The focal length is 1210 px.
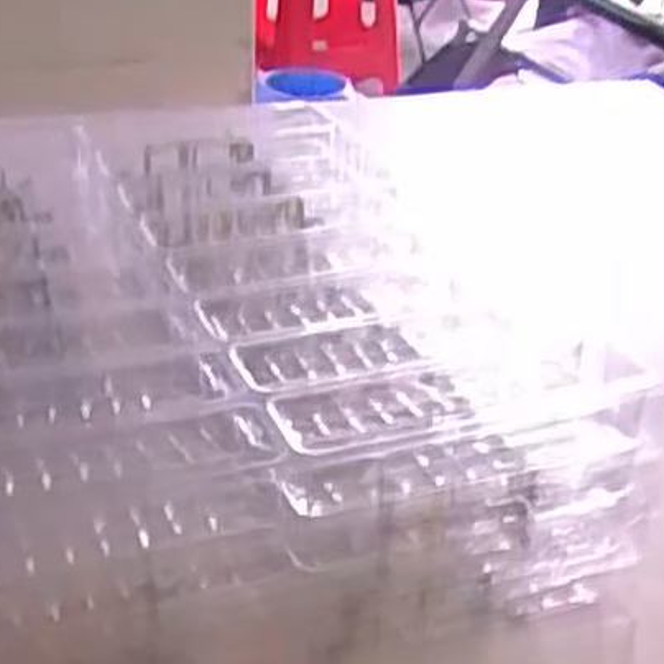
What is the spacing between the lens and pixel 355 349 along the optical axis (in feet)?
2.043

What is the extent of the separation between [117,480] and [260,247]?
0.223 metres

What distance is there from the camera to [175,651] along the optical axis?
0.478 m

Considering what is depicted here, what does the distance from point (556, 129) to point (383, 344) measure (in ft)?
2.694

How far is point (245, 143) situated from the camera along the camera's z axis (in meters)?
0.810

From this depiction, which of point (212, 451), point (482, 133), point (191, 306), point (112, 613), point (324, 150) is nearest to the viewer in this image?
point (112, 613)

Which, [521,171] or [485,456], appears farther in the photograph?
[521,171]

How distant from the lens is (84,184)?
75.7cm

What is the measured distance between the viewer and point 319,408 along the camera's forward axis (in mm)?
559

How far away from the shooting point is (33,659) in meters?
0.466

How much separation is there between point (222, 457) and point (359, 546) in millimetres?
71

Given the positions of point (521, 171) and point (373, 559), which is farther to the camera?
point (521, 171)

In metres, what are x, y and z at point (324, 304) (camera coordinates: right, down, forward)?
(-0.004, -0.014, 0.671)

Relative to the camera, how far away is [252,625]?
0.479 meters

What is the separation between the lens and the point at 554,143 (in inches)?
54.87

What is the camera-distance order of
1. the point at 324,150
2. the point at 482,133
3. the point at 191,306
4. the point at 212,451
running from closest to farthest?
the point at 212,451 < the point at 191,306 < the point at 324,150 < the point at 482,133

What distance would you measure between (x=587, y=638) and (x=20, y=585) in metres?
0.261

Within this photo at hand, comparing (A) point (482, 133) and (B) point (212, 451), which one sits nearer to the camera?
(B) point (212, 451)

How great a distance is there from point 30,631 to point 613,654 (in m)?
0.262

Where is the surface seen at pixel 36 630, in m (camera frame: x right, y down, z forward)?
(-0.113, 0.114, 0.461)

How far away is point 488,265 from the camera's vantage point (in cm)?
146.7

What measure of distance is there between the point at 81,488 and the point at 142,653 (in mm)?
72

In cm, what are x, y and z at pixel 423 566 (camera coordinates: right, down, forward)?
(4.0, 10.3, 52.4)
